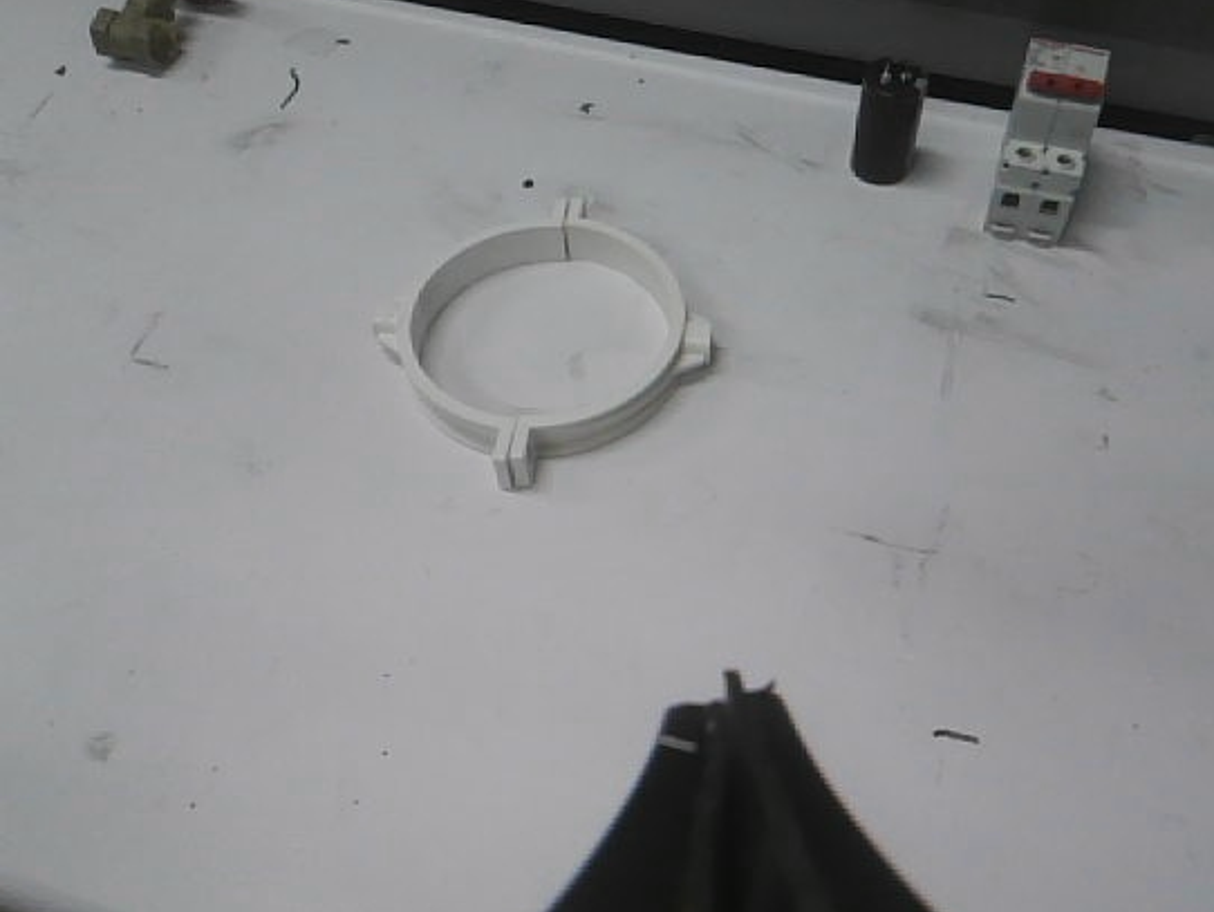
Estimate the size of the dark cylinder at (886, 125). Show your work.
Real span: about 5.7 cm
Edge pixels: (876, 183), (898, 62)
Span in the image = sqrt((898 - 876)^2 + (183 - 62)^2) = 123 px
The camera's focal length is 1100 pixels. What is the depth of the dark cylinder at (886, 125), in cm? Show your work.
Depth = focal length * real span / span in the image = 1100 * 5.7 / 123 = 51.0 cm
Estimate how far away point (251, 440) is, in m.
0.458
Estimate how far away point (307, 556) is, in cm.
42.6
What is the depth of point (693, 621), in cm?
40.9
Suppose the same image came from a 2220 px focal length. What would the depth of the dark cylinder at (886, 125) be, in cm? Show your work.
Depth = focal length * real span / span in the image = 2220 * 5.7 / 123 = 102.9 cm
